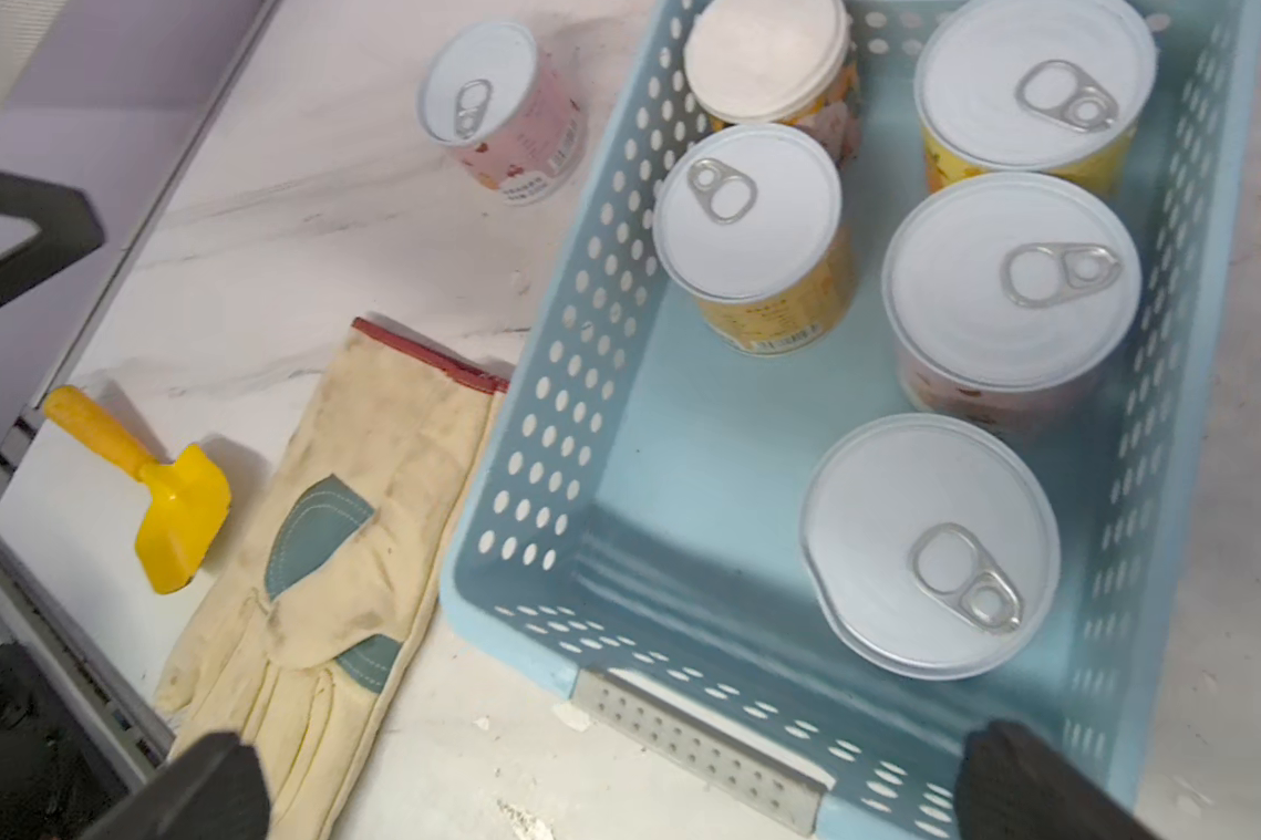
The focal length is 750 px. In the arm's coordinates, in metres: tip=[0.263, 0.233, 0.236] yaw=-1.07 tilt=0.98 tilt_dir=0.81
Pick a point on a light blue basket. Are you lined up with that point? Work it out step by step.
Light blue basket: pixel (627, 558)
Spot straight below the gripper: (830, 743)
Error right in the image ≈ -0.087 m
Error up in the image ≈ 0.067 m
Image right, in the arm's axes = (cos(yaw), sin(yaw)) = (cos(-1.07), sin(-1.07)) = (0.480, -0.877)
Image up, in the arm's axes = (-sin(yaw), cos(yaw)) = (0.877, 0.480)
Move = error right × image right + error up × image up = -0.087 × (0.480, -0.877) + 0.067 × (0.877, 0.480) = (0.017, 0.108) m
Goal = tip + move = (0.263, 0.233) + (0.017, 0.108) = (0.280, 0.341) m
Distance to move = √(0.017² + 0.108²) = 0.109 m
Lined up (within 0.02 m)? 0.109 ≥ 0.02, so no
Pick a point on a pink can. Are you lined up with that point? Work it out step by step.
Pink can: pixel (494, 101)
Spot straight below the gripper: (830, 743)
Error right in the image ≈ -0.133 m
Error up in the image ≈ 0.274 m
Image right, in the arm's axes = (cos(yaw), sin(yaw)) = (cos(-1.07), sin(-1.07)) = (0.480, -0.877)
Image up, in the arm's axes = (-sin(yaw), cos(yaw)) = (0.877, 0.480)
Move = error right × image right + error up × image up = -0.133 × (0.480, -0.877) + 0.274 × (0.877, 0.480) = (0.176, 0.248) m
Goal = tip + move = (0.263, 0.233) + (0.176, 0.248) = (0.439, 0.481) m
Distance to move = √(0.176² + 0.248²) = 0.304 m
Lined up (within 0.02 m)? 0.304 ≥ 0.02, so no
